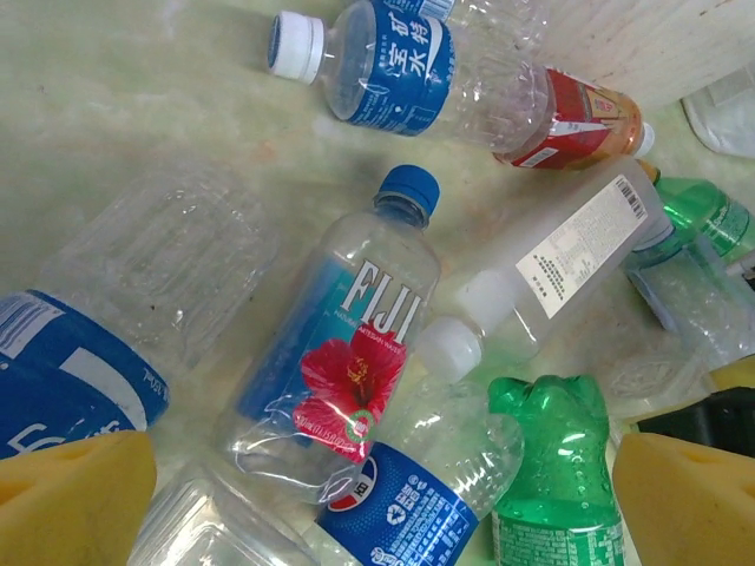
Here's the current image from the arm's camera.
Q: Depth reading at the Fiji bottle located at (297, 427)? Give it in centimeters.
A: 17.2 centimetres
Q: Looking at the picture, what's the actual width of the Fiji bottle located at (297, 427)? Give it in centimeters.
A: 5.2 centimetres
